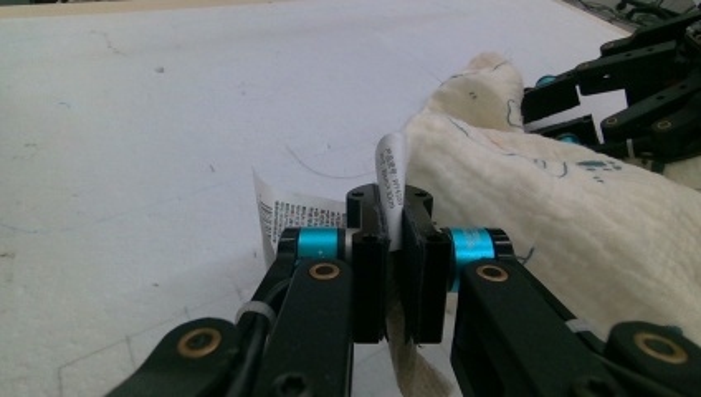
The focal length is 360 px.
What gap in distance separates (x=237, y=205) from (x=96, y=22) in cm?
21.2

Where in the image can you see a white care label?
[391, 177]

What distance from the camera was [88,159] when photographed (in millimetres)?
175

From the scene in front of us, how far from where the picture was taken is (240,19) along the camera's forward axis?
304 mm

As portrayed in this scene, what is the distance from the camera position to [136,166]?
177mm

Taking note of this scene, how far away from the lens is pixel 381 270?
0.08 m

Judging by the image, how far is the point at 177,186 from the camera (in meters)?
0.17

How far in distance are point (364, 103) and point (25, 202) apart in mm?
188

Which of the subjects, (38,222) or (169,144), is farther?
(169,144)

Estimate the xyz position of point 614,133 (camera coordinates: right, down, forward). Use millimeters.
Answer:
(135, -34, 182)

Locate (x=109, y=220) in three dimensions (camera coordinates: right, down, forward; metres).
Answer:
(-0.104, 0.010, 0.155)

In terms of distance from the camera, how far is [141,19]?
0.915 feet

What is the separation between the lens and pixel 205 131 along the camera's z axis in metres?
0.20

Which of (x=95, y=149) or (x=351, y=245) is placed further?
(x=95, y=149)

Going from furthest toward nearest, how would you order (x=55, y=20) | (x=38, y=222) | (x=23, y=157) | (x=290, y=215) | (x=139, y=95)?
1. (x=55, y=20)
2. (x=139, y=95)
3. (x=23, y=157)
4. (x=38, y=222)
5. (x=290, y=215)

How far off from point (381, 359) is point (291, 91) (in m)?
0.18

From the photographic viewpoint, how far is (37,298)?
0.421 feet

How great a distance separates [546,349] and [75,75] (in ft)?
0.90
